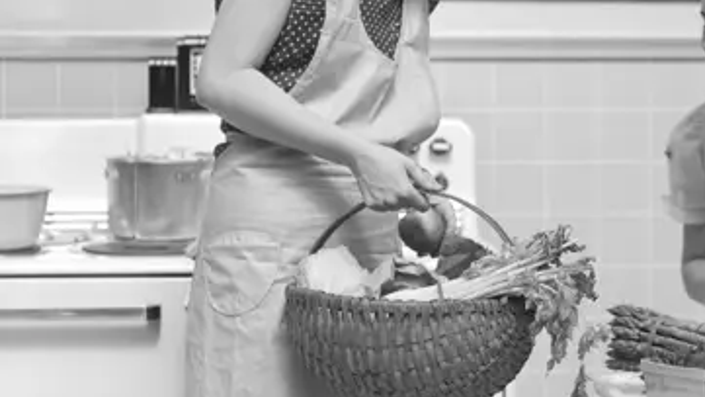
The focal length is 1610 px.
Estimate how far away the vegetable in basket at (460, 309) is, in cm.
200.4
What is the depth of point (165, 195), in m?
2.789
